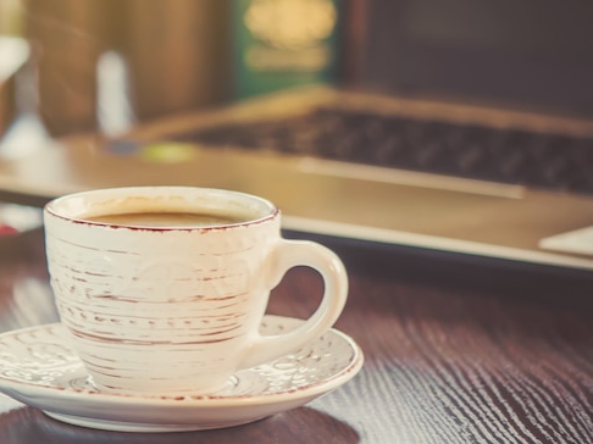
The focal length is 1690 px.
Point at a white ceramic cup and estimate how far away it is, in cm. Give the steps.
Pixel: (176, 287)
Edges: (51, 277), (344, 299)
Size in the image = sqrt((344 - 51)**2 + (299 - 277)**2) = 294 px
True size ~ 10.8 cm
Depth = focal length * true size / size in the image = 1690 * 10.8 / 294 = 62.1 cm
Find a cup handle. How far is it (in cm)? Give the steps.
Pixel: (322, 312)
Edges: (271, 360), (326, 248)
Size in the image = sqrt((326 - 271)**2 + (360 - 248)**2) = 125 px
True size ~ 4.7 cm
Depth = focal length * true size / size in the image = 1690 * 4.7 / 125 = 63.5 cm
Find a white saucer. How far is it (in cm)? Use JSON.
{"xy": [89, 406], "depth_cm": 59.3}
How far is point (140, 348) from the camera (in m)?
0.62
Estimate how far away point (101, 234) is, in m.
0.61
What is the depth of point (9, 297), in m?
0.83
